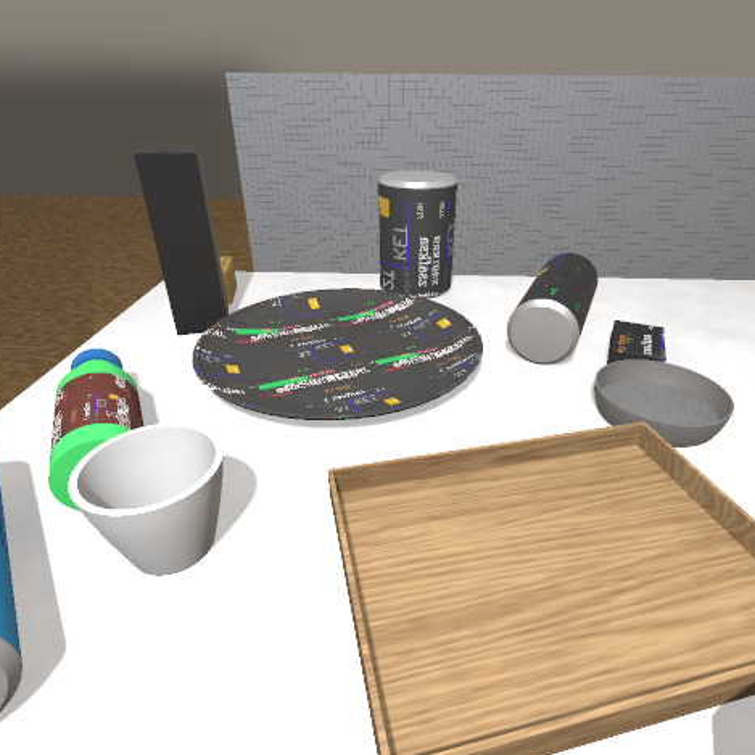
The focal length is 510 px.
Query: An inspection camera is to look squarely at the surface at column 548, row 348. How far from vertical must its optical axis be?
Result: ~90°
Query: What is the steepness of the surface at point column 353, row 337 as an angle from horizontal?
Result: ~0°
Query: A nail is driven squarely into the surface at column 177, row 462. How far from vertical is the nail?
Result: ~77°
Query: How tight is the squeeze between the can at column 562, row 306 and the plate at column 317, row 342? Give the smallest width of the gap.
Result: ~2 cm
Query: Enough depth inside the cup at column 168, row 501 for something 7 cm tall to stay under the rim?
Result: nope
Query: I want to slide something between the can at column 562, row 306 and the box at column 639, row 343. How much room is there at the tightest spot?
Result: ~2 cm
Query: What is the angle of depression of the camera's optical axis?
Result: ~30°
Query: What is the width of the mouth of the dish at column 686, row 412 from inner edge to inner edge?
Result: ~8 cm
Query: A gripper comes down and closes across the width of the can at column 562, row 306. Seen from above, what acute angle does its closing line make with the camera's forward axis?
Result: ~64°
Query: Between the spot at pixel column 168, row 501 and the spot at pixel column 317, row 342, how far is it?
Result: ~24 cm
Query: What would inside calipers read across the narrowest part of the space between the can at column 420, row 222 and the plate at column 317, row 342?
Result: ~2 cm
